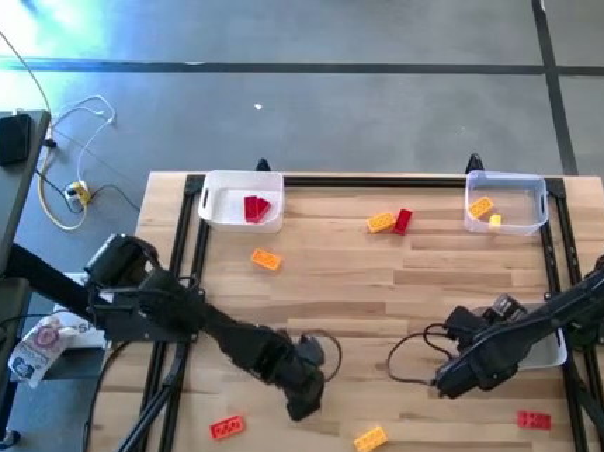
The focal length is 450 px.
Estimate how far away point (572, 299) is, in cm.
63.6
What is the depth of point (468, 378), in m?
0.713
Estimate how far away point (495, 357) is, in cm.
64.5
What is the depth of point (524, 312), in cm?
80.7
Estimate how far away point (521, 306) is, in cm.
80.9
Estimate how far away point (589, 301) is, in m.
0.627
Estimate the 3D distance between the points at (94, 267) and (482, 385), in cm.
60.9
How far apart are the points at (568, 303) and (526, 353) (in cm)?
9.2
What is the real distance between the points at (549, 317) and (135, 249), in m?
0.624
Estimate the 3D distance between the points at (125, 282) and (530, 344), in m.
0.611
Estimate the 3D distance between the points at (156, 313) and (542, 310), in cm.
70.8
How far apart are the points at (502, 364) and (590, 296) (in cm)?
15.6
